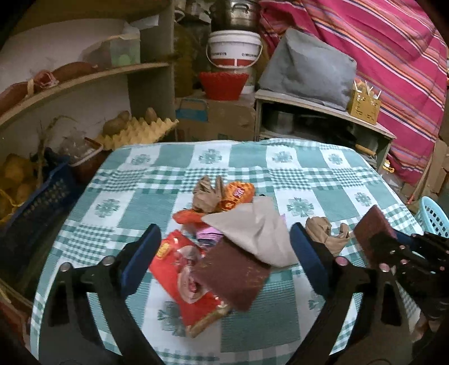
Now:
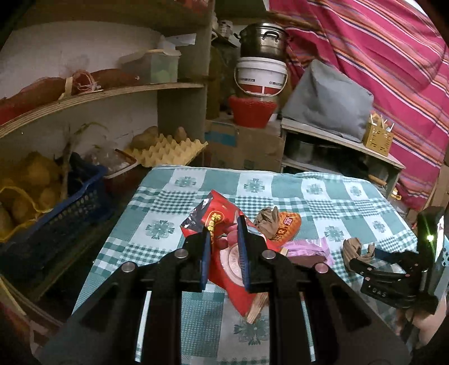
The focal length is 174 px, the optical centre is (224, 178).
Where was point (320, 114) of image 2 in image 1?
[298, 83]
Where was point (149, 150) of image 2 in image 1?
[120, 134]
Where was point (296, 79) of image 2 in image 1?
[272, 50]
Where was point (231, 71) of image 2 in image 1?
[202, 47]
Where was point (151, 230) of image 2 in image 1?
[99, 209]
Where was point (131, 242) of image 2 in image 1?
[82, 222]
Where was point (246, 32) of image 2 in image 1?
[215, 7]
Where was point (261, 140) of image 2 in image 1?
[233, 112]
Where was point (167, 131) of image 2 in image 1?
[139, 114]
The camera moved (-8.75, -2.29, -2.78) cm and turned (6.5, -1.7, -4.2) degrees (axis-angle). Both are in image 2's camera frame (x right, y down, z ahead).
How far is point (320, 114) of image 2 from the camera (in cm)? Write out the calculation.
In image 1: (298, 83)
Lens distortion: too large to triangulate
Depth by eye ≈ 78.3 cm
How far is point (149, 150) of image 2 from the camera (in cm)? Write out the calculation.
In image 1: (120, 134)
Lens distortion: too large to triangulate
Depth by eye ≈ 64.7 cm
